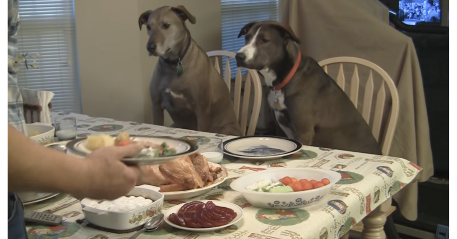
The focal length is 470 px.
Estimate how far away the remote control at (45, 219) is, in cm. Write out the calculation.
Edges: (24, 215), (62, 220)
Real size across the line of sight: about 9.2 cm
Size in the image = sqrt((62 - 24)^2 + (220 - 215)^2) = 38 px
Distance = focal length * real size / size in the image = 470 * 9.2 / 38 = 113.8 cm
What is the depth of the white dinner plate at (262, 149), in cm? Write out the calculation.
Edges: (223, 147), (301, 147)
Real size across the line of sight: about 28.5 cm
Size in the image = 301 - 223 = 78 px
Distance = focal length * real size / size in the image = 470 * 28.5 / 78 = 171.7 cm
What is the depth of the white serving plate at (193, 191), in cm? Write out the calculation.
Edges: (165, 199), (218, 164)
Real size across the line of sight: about 17.1 cm
Size in the image = sqrt((218 - 165)^2 + (199 - 164)^2) = 64 px
Distance = focal length * real size / size in the image = 470 * 17.1 / 64 = 125.6 cm
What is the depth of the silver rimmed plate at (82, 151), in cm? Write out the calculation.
Edges: (66, 149), (197, 149)
Real size across the line of sight: about 27.4 cm
Size in the image = 197 - 66 = 131 px
Distance = focal length * real size / size in the image = 470 * 27.4 / 131 = 98.3 cm
